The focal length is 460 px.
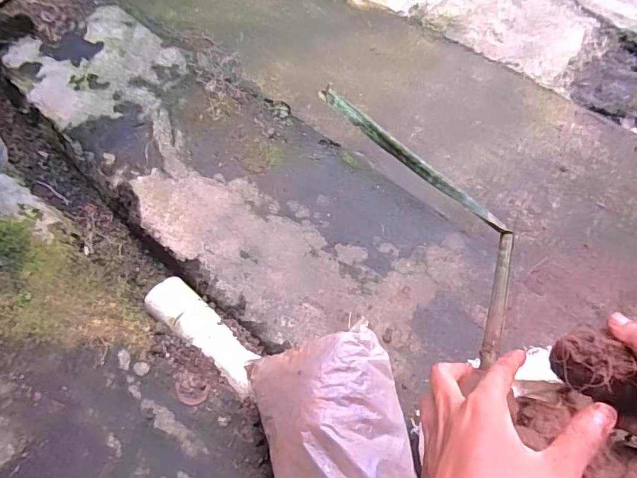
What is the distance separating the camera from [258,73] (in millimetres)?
1213

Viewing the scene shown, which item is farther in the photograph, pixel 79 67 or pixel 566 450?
pixel 79 67

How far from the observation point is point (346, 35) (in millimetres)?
1329

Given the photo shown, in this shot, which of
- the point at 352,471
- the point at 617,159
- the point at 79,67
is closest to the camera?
the point at 352,471

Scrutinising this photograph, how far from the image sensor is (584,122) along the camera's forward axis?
1.15 m

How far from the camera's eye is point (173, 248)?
0.93 meters

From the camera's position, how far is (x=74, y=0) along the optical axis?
4.561 ft

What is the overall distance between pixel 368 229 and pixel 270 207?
0.699 feet

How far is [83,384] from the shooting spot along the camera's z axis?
79.1 cm

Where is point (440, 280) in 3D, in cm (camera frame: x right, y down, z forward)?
(23.6, 8.1, 89.5)

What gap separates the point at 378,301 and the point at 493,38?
923 millimetres

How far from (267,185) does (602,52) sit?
1073 mm

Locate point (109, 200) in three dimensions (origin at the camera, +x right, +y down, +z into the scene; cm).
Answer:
(-48.3, -9.0, 106.2)

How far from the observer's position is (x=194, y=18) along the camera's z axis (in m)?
1.34

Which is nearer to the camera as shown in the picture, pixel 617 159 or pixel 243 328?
pixel 243 328

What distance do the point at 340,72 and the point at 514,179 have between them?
0.53 metres

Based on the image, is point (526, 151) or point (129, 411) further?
point (526, 151)

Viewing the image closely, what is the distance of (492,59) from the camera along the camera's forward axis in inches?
50.60

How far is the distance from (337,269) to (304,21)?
840mm

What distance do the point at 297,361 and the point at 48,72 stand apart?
3.461ft

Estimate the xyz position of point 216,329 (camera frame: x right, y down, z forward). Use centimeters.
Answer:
(-19.2, 16.9, 86.7)

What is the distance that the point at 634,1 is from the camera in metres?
1.44

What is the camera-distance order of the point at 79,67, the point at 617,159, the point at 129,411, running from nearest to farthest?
the point at 129,411 < the point at 617,159 < the point at 79,67
